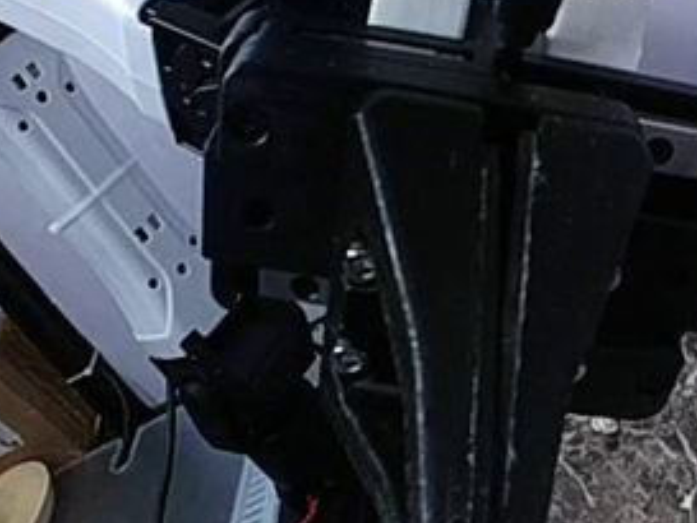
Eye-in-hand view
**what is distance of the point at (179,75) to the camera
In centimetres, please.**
27.9 cm

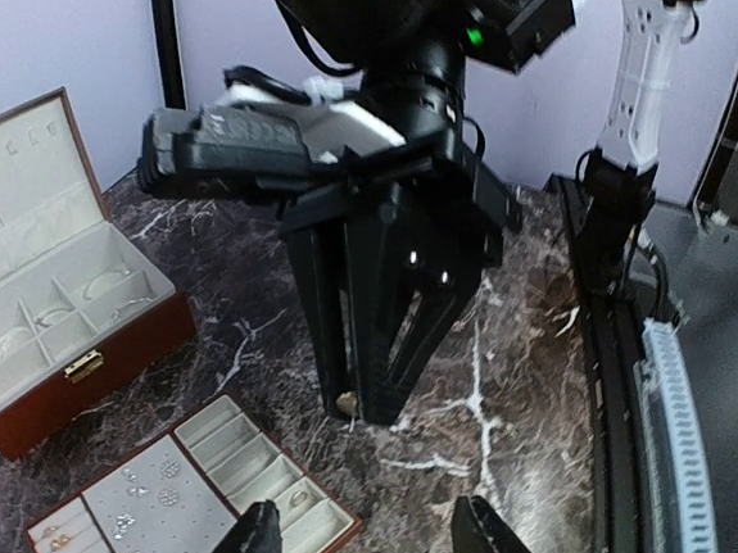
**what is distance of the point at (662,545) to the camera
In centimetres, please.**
25.2 cm

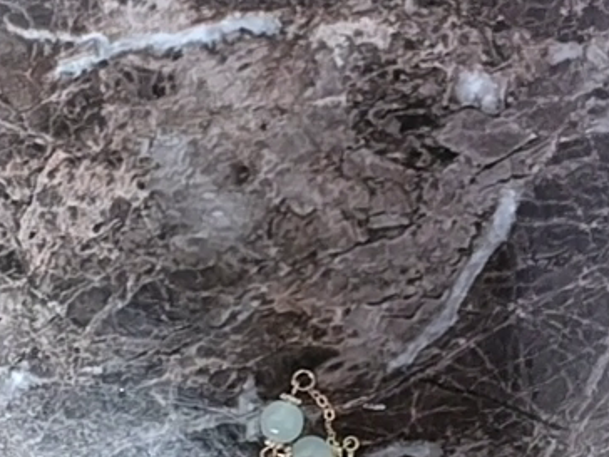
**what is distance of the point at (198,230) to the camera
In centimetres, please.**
10.8 cm

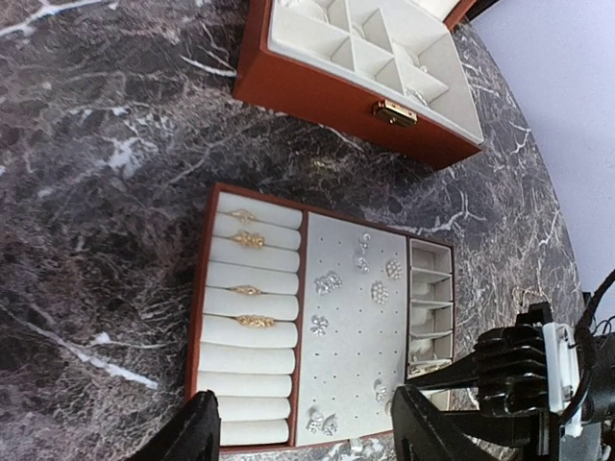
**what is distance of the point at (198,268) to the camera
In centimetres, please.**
17.8 cm

